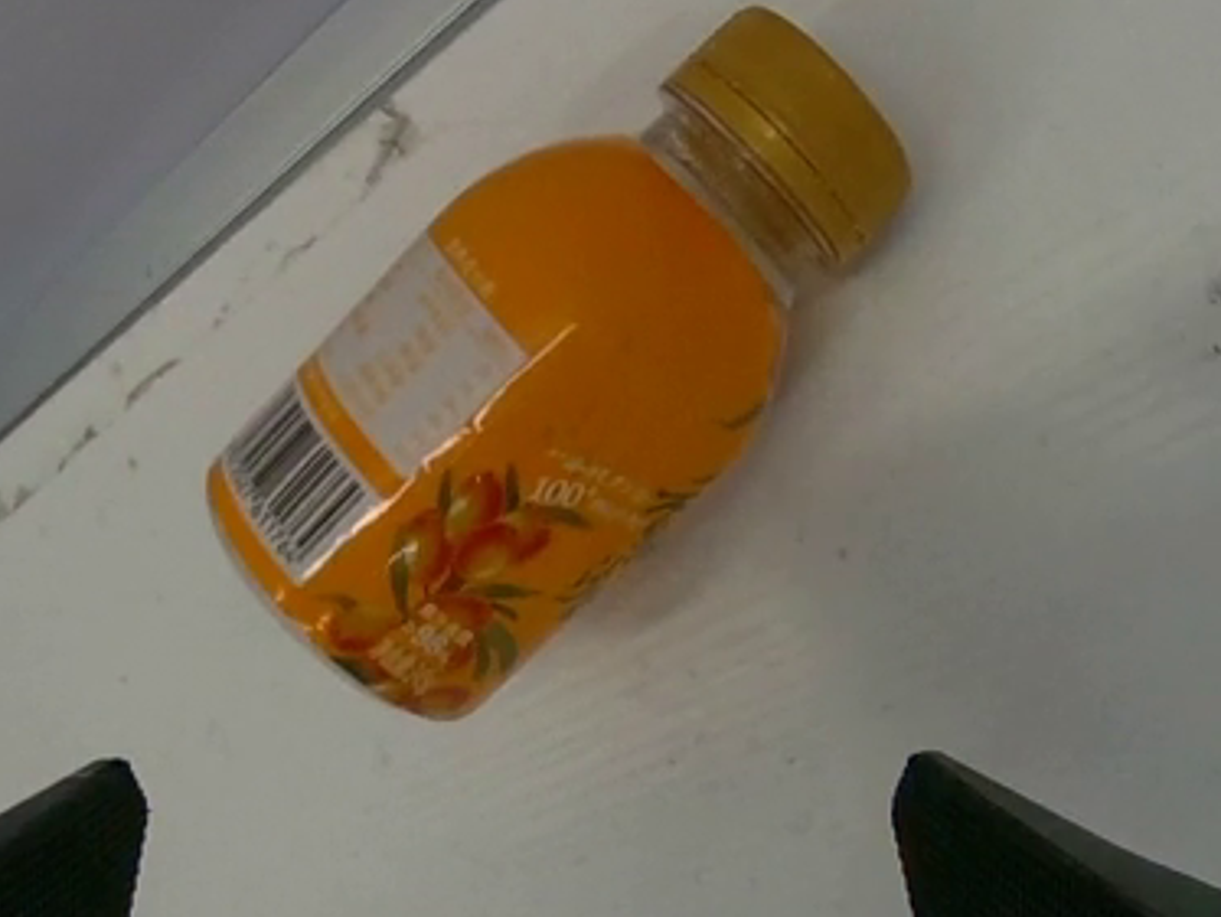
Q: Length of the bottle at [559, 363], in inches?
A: My estimate is 4.6 inches.
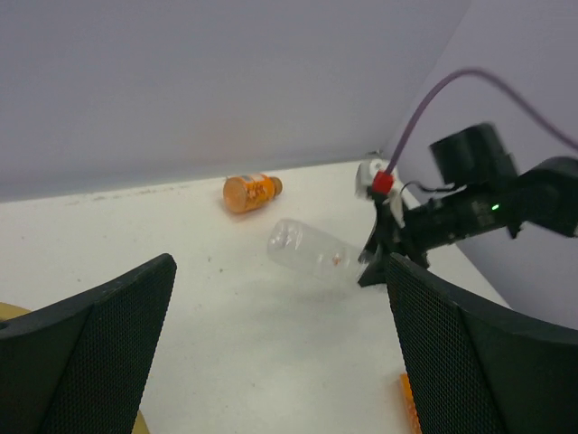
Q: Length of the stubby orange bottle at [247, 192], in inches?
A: My estimate is 4.7 inches.
